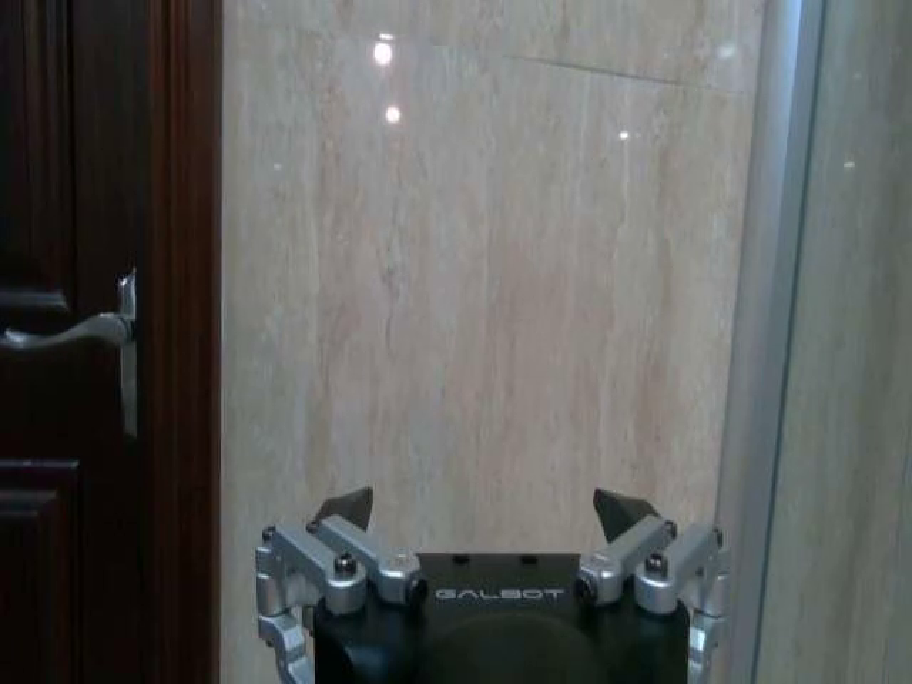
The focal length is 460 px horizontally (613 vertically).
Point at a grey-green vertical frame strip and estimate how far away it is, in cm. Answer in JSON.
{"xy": [787, 81], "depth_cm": 44.4}
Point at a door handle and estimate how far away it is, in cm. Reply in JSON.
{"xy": [116, 328], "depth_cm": 45.7}
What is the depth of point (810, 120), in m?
0.45
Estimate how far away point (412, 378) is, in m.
0.44
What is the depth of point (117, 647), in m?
0.52
